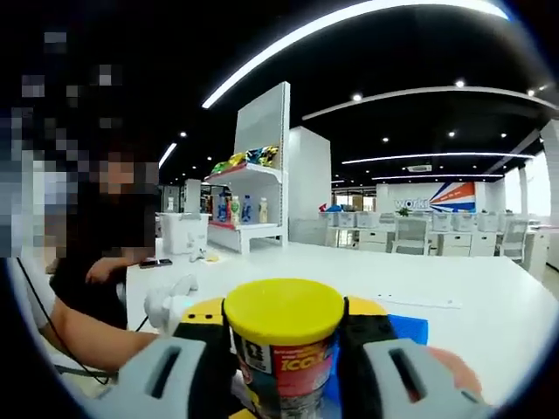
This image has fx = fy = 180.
i need the depth for the lid at pixel column 284, row 310
1: 0.08 metres
2: 0.05 metres
3: 0.03 metres
-> 1
i need the depth for the spot at column 315, row 164
1: 6.70 metres
2: 1.60 metres
3: 3.27 metres
4: 13.71 metres
-> 3
i need the depth for the spot at column 321, row 233
1: 2.29 metres
2: 5.00 metres
-> 1
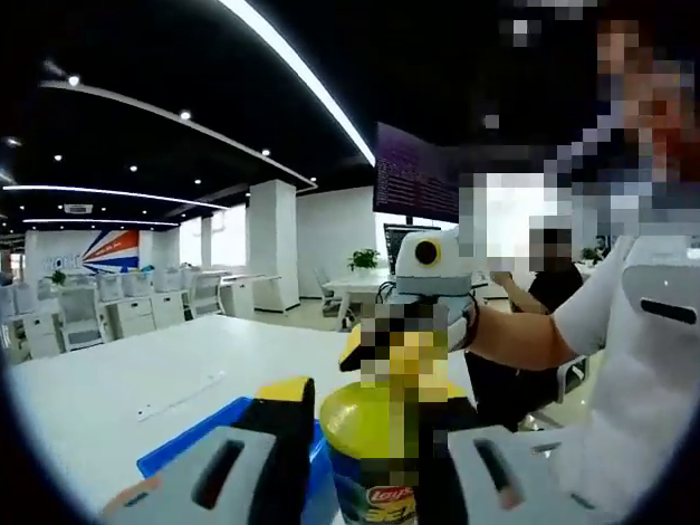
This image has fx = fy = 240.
i need the depth for the spot at column 278, row 196
1: 4.30 metres
2: 2.49 metres
-> 1
i need the depth for the spot at column 535, row 323
1: 0.09 metres
2: 0.16 metres
3: 0.28 metres
4: 0.48 metres
-> 3
i need the depth for the spot at column 265, row 286
1: 1.93 metres
2: 4.12 metres
-> 2
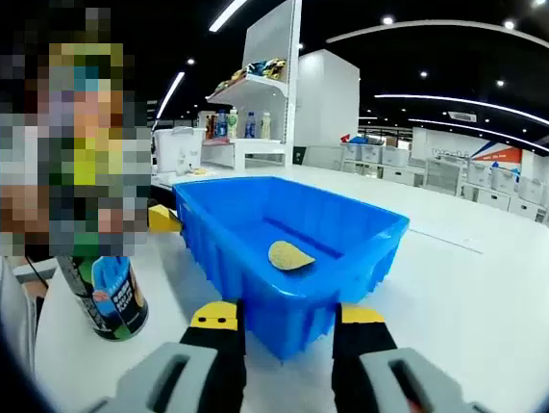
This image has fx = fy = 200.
i need the depth for the blue box at pixel column 342, row 261
1: 0.05 metres
2: 0.10 metres
3: 0.03 metres
4: 0.02 metres
-> 2
i need the depth for the spot at column 329, row 299
1: 0.04 metres
2: 0.40 metres
3: 0.19 metres
4: 0.09 metres
-> 4
i need the depth for the spot at column 438, row 222
1: 0.22 metres
2: 0.35 metres
-> 2
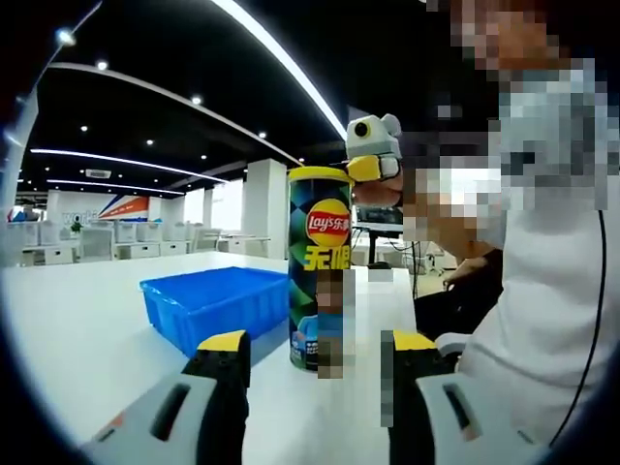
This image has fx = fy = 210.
i need the depth for the spot at column 257, row 175
1: 7.24 metres
2: 4.58 metres
-> 2
i need the depth for the spot at column 195, row 328
1: 0.33 metres
2: 0.23 metres
3: 0.16 metres
-> 3
i need the depth for the spot at column 255, row 341
1: 0.14 metres
2: 0.25 metres
-> 2
